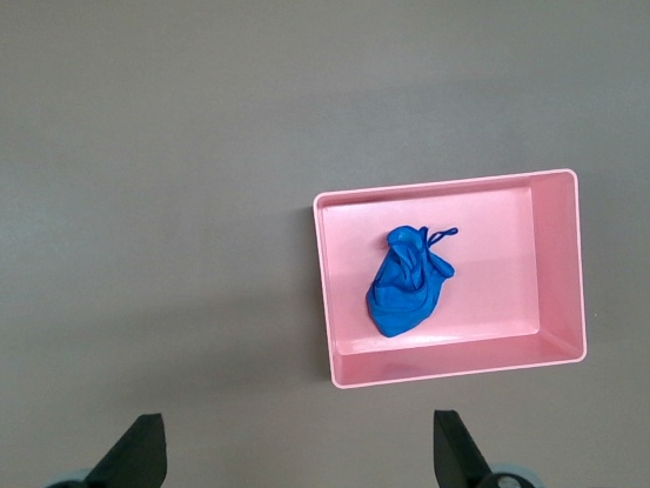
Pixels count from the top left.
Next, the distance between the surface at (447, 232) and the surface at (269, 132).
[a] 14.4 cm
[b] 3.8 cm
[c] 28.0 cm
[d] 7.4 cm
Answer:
c
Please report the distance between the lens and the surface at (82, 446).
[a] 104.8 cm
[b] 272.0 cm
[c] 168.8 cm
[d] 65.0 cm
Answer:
d
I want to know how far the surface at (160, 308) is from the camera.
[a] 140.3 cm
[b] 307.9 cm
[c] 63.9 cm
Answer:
c
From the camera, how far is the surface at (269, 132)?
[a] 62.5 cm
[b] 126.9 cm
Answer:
a
